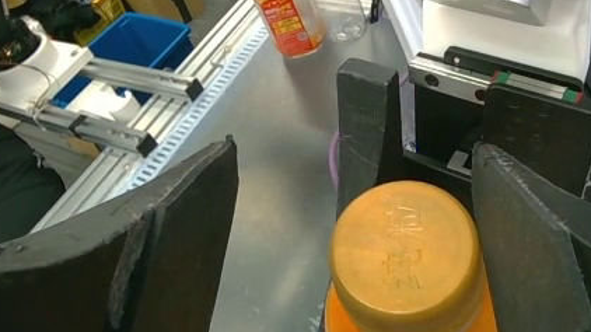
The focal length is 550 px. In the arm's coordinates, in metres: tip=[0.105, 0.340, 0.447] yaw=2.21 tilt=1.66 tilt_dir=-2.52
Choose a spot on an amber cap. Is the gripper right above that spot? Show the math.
Amber cap: pixel (405, 254)
Where the gripper would land: below the picture
Gap right in the picture ≈ 0.013 m
Gap up in the picture ≈ -0.027 m (measured parallel to the ground, though from here the point appears above the landing spot)
Picture right, in the arm's axes = (cos(yaw), sin(yaw)) = (cos(2.21), sin(2.21)) = (-0.597, 0.803)
Picture up, in the arm's axes = (-sin(yaw), cos(yaw)) = (-0.803, -0.597)
Move = gap right × picture right + gap up × picture up = 0.013 × (-0.597, 0.803) + (-0.027) × (-0.803, -0.597) = (0.014, 0.027) m
New position = tip + move = (0.105, 0.340) + (0.014, 0.027) = (0.119, 0.367) m
Distance to move = √(0.014² + 0.027²) = 0.030 m
Lined up (within 0.02 m)? 0.030 ≥ 0.02, so no
